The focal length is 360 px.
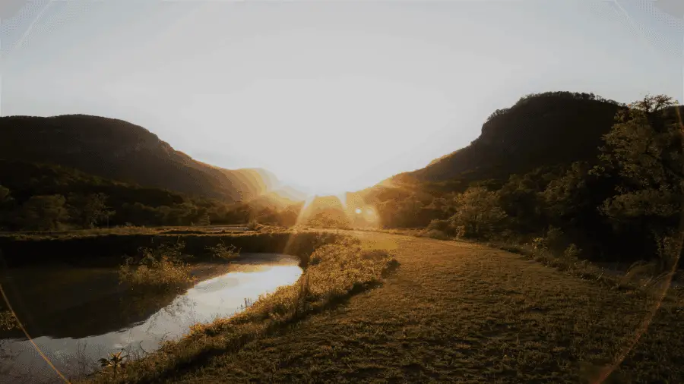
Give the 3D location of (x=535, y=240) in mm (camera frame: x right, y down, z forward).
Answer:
(16335, 4076, 30578)

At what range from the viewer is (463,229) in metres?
40.0

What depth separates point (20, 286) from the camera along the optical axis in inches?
948

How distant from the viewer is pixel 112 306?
19.1 meters

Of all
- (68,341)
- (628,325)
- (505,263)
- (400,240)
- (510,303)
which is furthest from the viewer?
(400,240)

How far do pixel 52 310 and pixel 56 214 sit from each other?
60112 mm

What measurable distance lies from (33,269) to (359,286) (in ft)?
104

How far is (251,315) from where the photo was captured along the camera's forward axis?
41.4 ft

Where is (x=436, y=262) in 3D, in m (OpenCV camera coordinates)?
(5.01, 3.73, 19.19)

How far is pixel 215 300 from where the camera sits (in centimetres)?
2011

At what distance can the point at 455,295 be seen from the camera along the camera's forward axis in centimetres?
1238

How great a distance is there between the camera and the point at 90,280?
2573cm

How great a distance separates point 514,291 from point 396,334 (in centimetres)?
575

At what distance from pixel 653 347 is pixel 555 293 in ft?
14.6

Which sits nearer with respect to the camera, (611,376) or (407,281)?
(611,376)

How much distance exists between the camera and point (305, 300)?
1302 centimetres

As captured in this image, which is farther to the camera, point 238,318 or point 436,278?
point 436,278

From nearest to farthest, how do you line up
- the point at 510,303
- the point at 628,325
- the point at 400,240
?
1. the point at 628,325
2. the point at 510,303
3. the point at 400,240

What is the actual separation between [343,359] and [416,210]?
229 ft

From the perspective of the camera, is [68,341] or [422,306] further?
[68,341]

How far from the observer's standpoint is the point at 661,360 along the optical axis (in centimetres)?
716

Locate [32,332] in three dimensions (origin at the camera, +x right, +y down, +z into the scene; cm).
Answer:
(-1323, 602, 1547)

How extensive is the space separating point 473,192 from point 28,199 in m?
88.9
